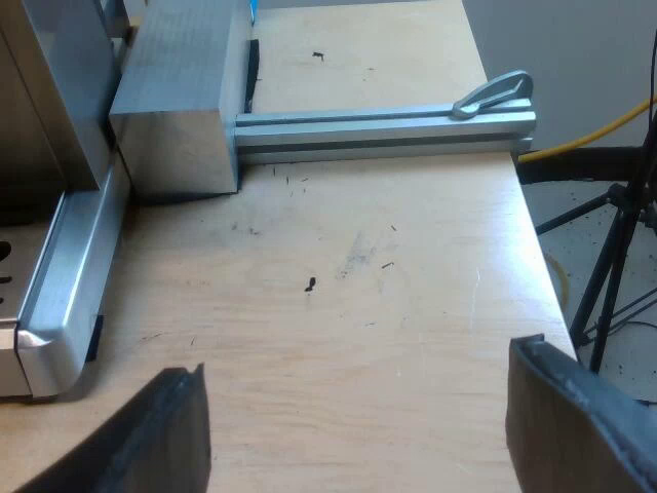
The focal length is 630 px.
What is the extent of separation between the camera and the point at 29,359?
0.348 meters

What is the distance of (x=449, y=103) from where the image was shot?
58.1 centimetres

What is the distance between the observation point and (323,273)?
44.3 cm

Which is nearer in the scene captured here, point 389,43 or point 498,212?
point 498,212

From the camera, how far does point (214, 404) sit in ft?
1.236

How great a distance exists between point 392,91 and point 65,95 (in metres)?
0.306

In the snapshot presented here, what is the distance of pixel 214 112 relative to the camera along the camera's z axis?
44.7cm

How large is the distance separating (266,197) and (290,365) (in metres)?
0.159

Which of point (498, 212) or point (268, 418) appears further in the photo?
point (498, 212)

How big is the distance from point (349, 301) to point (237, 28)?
0.302 m

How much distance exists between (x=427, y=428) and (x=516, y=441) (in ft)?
0.844

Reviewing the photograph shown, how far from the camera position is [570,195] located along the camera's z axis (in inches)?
64.41

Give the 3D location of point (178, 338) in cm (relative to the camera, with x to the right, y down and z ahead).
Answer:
(-10.4, 5.3, 41.0)

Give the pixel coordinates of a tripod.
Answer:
(616,257)

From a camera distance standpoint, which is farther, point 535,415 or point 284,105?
point 284,105

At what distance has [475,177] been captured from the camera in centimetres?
50.6

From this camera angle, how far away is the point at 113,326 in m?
0.418

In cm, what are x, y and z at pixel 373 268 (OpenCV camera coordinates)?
(2.5, 0.8, 44.4)
